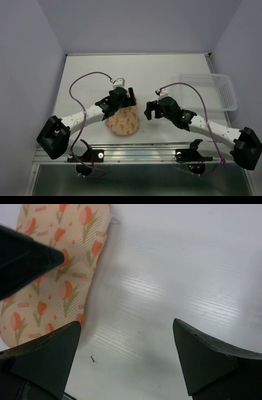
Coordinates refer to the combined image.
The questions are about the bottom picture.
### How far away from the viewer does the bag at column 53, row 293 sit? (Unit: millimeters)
245

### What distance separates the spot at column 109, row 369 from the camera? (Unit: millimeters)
260

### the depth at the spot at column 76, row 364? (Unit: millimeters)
274

